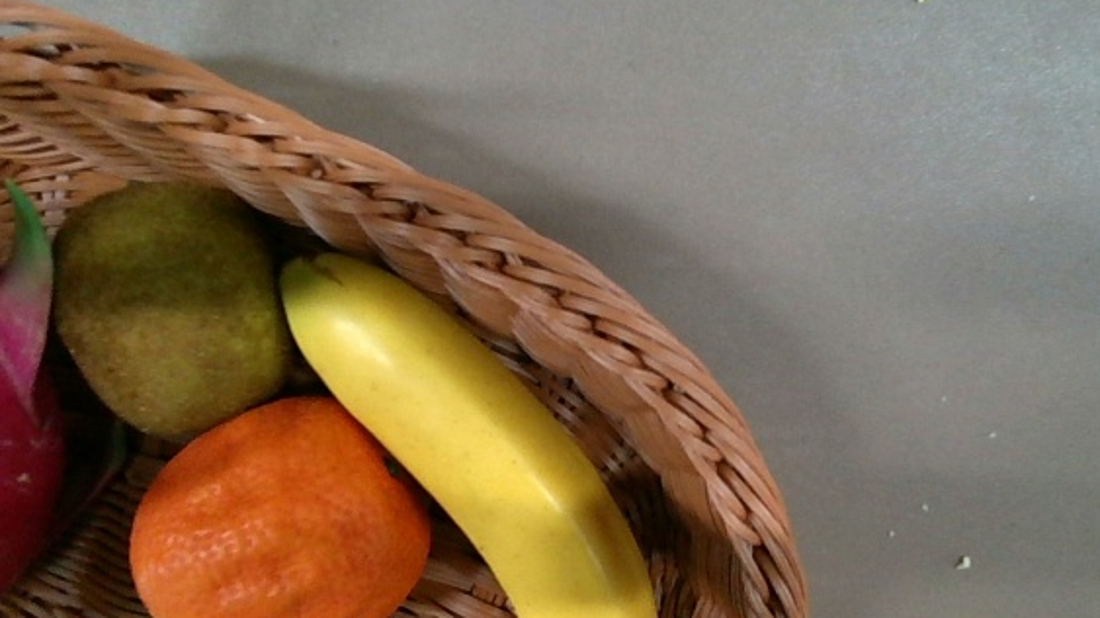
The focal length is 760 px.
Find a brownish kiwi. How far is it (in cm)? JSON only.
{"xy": [172, 304], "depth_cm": 18.8}
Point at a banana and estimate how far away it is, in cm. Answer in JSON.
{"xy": [499, 509], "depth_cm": 19.9}
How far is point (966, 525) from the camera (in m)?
0.251
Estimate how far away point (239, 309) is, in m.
0.196
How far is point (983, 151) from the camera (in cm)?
22.1
